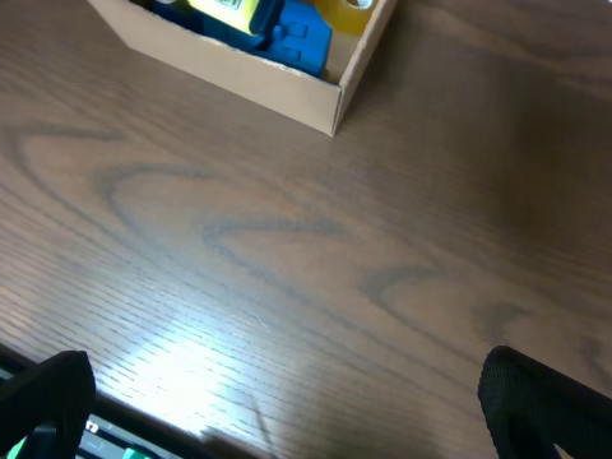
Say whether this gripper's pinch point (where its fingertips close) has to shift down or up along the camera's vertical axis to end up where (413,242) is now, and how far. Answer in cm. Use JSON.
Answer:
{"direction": "up", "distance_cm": 2.4}

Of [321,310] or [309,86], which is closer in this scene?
[309,86]

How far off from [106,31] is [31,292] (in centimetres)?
23.2

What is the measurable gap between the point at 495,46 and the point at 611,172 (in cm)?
13.7

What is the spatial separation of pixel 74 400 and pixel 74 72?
343 mm

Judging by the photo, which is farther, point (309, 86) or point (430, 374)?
point (430, 374)

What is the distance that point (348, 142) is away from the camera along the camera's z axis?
34.0cm

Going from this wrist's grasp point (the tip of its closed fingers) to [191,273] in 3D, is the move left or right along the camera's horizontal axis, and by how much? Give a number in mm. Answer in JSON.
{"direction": "left", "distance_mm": 87}

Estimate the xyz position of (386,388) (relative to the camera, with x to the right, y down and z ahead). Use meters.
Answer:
(0.063, 0.125, 0.328)

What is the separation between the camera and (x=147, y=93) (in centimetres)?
34.2

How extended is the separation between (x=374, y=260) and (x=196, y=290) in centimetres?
14.5

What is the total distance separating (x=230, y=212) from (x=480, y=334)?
8.68 inches

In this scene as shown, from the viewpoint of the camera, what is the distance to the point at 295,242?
1.099 feet

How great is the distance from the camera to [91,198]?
13.23 inches

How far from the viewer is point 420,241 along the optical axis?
336 millimetres

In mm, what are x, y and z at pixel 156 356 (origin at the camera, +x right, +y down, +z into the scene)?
(-122, 103, 328)

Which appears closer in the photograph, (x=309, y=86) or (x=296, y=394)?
(x=309, y=86)

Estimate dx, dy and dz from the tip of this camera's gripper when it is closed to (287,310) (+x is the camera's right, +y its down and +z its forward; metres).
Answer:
(-0.009, 0.030, 0.237)

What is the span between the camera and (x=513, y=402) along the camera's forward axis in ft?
0.27

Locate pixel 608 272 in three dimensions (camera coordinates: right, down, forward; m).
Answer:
(0.236, 0.033, 0.335)

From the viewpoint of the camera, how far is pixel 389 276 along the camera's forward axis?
33.4cm

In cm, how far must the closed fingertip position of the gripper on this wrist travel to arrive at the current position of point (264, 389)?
25.2

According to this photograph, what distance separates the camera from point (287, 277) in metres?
0.33

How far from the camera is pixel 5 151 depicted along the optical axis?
13.31 inches

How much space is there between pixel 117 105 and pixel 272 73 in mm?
165
